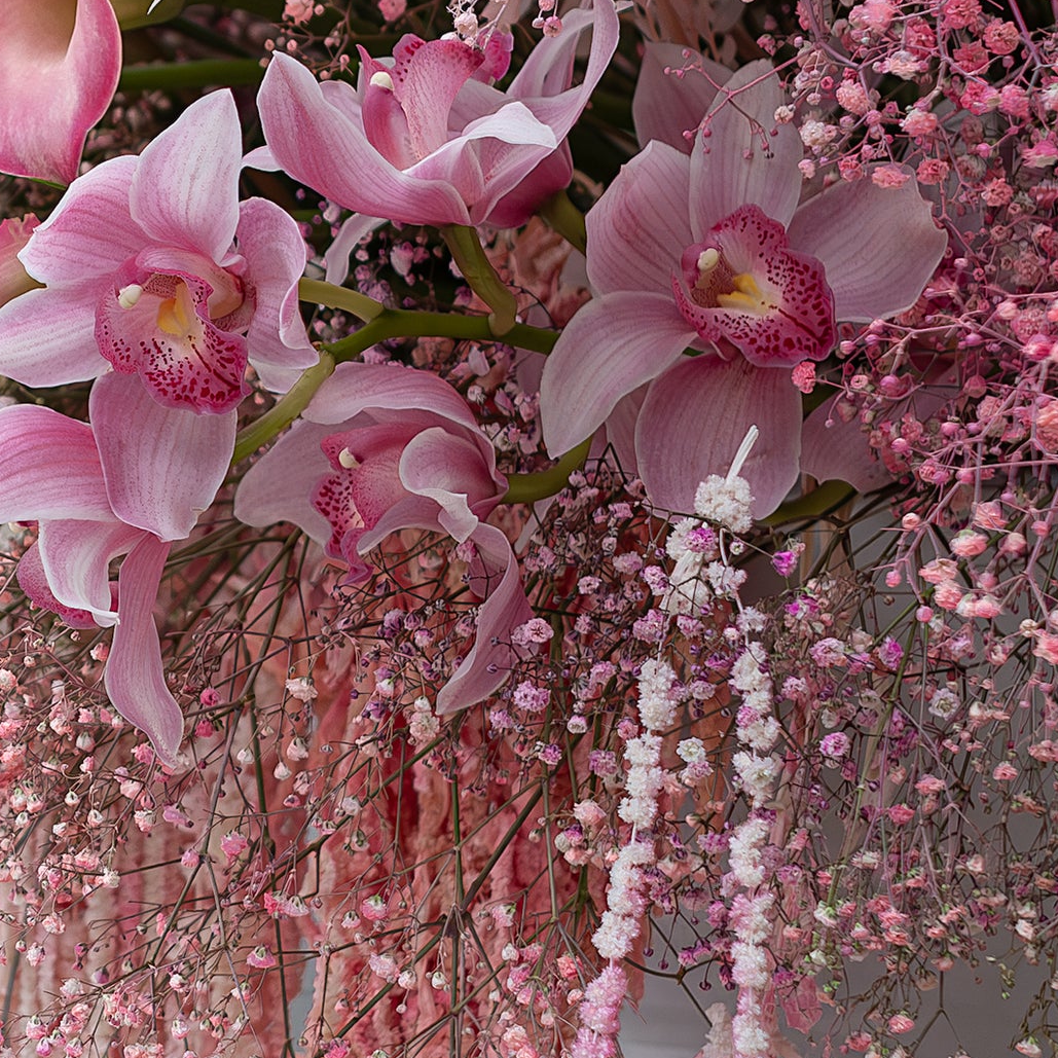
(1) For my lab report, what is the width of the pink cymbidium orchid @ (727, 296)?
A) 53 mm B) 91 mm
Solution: B
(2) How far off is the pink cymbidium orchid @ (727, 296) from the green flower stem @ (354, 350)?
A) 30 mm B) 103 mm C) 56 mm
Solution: B
